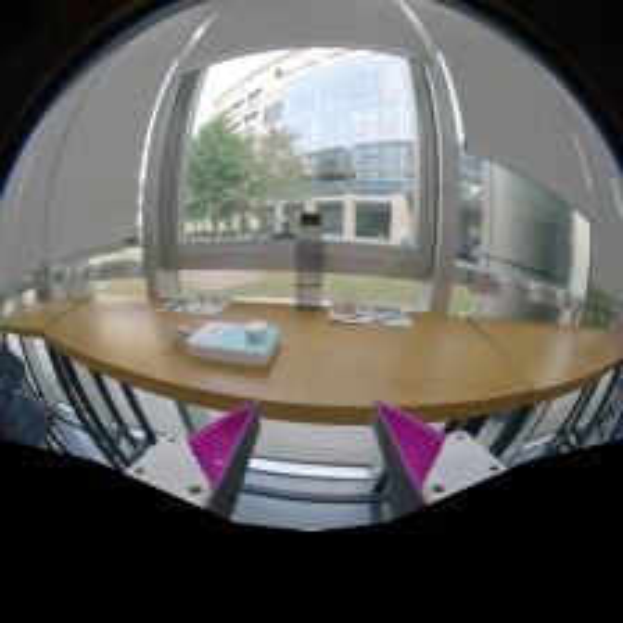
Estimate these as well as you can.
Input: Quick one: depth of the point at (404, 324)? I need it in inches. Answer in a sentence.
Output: Relative to the camera, the point at (404, 324) sits at a depth of 23.0 in.
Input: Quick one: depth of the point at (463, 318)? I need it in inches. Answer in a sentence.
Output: Relative to the camera, the point at (463, 318) sits at a depth of 25.0 in.
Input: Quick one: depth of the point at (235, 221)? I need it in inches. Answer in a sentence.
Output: Relative to the camera, the point at (235, 221) sits at a depth of 29.4 in.
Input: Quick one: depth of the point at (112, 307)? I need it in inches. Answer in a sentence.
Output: Relative to the camera, the point at (112, 307) sits at a depth of 24.7 in.
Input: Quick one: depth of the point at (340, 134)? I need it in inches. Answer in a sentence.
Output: Relative to the camera, the point at (340, 134) sits at a depth of 24.2 in.
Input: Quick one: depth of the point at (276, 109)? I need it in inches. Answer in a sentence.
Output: Relative to the camera, the point at (276, 109) sits at a depth of 23.5 in.
